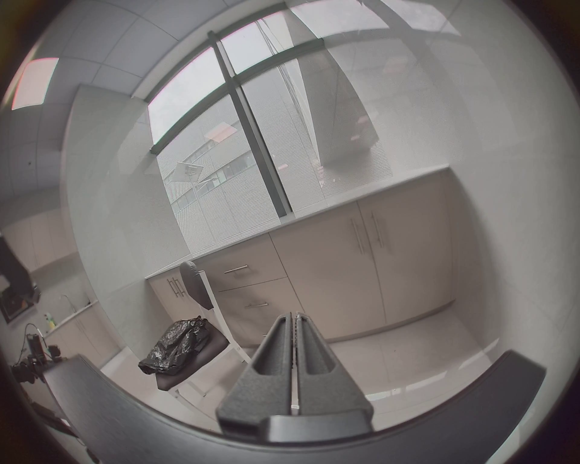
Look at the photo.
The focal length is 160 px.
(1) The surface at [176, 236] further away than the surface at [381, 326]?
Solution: yes
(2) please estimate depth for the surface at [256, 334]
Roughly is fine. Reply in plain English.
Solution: 85 cm, roughly.
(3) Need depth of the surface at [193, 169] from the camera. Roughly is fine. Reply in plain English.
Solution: Maybe 119 cm.
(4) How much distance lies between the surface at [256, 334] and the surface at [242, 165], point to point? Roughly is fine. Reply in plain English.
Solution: ~116 cm
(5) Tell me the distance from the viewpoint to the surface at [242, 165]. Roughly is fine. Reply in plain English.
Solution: Looks like 108 cm.
